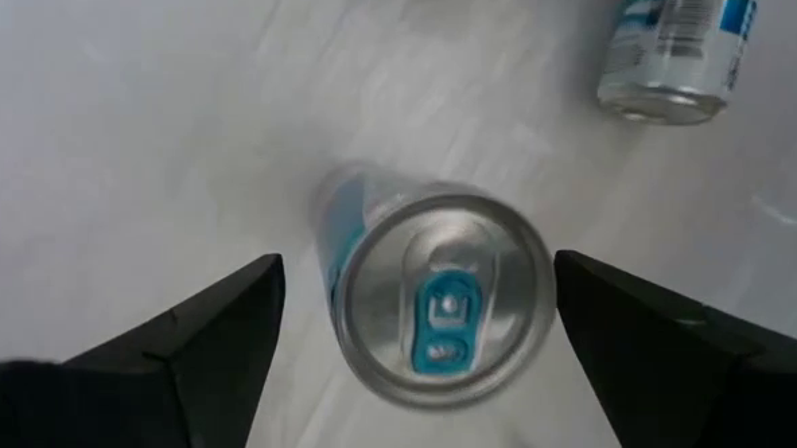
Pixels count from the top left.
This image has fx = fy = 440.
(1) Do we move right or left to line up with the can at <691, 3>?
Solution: Going by the photo, right.
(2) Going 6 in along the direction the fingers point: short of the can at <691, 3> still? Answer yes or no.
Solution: No
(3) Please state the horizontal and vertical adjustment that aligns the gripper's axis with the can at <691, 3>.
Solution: The gripper should go 5.1 in to the right and 2.9 in up.
